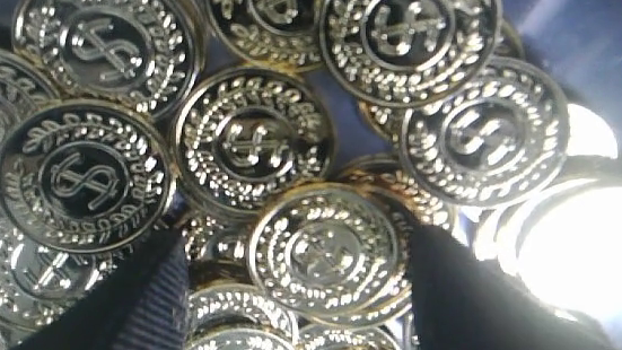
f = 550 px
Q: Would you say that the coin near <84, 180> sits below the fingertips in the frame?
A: no
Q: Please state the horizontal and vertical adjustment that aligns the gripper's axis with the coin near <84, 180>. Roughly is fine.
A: 4cm left, then 2cm up
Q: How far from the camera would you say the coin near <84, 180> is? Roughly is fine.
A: about 12cm
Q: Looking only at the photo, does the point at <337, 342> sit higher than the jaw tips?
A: no
